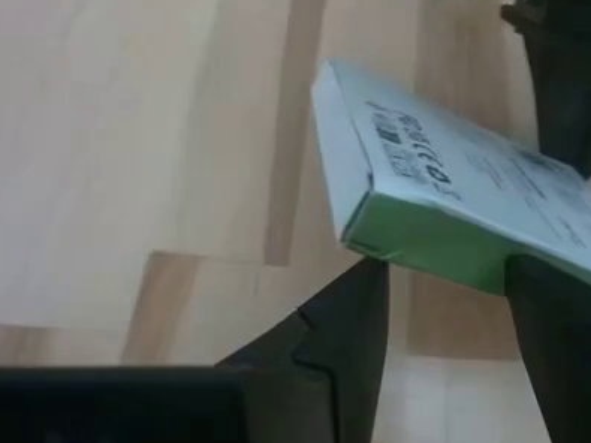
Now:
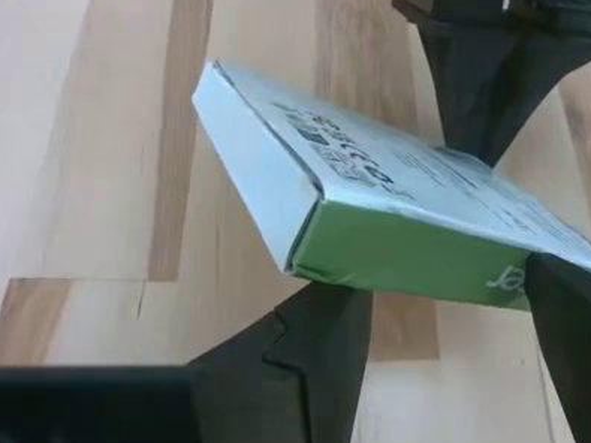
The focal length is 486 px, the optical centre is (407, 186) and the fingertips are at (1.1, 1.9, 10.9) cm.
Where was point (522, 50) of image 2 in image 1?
out of view
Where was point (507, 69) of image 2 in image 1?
out of view
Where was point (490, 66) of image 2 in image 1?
out of view
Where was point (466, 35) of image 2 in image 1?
[573, 46]
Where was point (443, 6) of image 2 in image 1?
[554, 18]
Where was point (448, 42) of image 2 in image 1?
[555, 52]
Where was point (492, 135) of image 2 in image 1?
[590, 146]
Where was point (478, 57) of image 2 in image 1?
[583, 68]
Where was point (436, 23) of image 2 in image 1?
[545, 33]
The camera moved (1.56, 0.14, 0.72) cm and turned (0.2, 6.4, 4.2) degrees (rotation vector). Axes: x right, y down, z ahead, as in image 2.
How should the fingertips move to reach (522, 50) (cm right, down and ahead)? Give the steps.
In image 1: out of view, so can't triangulate
Depth ≈ 16.0 cm
Right of the camera = (x - centre x) * depth / focal length = (522 - 407) * 16.0 / 486 = 3.8 cm
Down from the camera = (y - centre y) * depth / focal length = (50 - 186) * 16.0 / 486 = -4.5 cm
From the fingertips = (right, down, depth) - fingertips = (3.8, -4.5, 16.0) - (1.1, 1.9, 10.9) = (2.7, -6.4, 5.1) cm
Would the fingertips close on that exact spot? no
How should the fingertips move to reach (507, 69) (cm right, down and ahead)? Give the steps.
In image 1: out of view, so can't triangulate
Depth ≈ 16.6 cm
Right of the camera = (x - centre x) * depth / focal length = (507 - 407) * 16.6 / 486 = 3.4 cm
Down from the camera = (y - centre y) * depth / focal length = (69 - 186) * 16.6 / 486 = -4.0 cm
From the fingertips = (right, down, depth) - fingertips = (3.4, -4.0, 16.6) - (1.1, 1.9, 10.9) = (2.3, -5.9, 5.7) cm
Would the fingertips close on that exact spot? no
